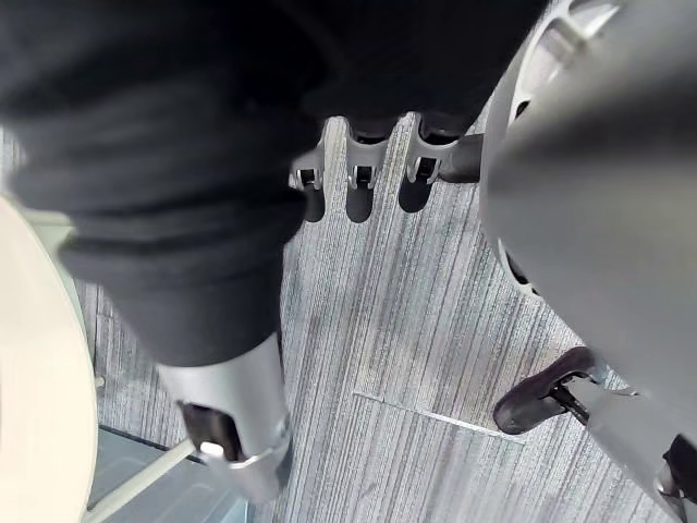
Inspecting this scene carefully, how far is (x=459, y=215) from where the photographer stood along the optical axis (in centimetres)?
58.2

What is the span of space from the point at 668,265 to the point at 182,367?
100mm

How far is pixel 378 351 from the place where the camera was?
2.073ft

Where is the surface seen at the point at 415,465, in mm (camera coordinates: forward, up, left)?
(637, -371, -147)

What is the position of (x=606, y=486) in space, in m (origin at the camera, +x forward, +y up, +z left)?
(0.575, -0.378, -0.475)

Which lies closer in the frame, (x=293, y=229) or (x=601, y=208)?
(x=293, y=229)

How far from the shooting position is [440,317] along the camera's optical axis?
1.975 feet

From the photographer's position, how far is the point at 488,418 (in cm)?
60.3

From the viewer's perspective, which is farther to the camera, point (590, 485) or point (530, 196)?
point (590, 485)

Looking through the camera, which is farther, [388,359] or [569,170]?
[388,359]

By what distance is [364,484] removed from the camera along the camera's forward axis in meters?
0.661

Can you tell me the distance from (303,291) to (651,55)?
0.587 metres

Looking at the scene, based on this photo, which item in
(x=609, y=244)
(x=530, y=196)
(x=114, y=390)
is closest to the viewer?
(x=609, y=244)

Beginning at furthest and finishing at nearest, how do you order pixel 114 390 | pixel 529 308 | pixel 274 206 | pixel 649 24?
pixel 114 390 → pixel 529 308 → pixel 649 24 → pixel 274 206

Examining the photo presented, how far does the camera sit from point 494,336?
0.586 meters

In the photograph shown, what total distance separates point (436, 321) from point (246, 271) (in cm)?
59.0

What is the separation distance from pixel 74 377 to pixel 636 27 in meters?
0.396

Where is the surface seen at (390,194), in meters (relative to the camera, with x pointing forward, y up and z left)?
(0.603, 0.147, -0.093)

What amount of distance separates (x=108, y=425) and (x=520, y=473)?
2.925ft

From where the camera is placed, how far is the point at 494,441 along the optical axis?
60.4cm

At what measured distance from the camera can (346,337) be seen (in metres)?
0.642

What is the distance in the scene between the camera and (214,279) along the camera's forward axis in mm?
50

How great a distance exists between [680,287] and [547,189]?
0.086 meters
